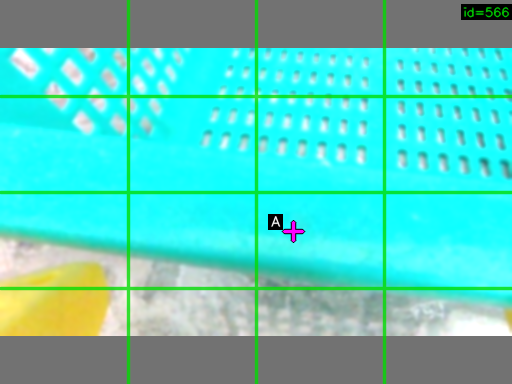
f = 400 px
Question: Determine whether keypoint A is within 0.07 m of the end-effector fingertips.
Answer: yes

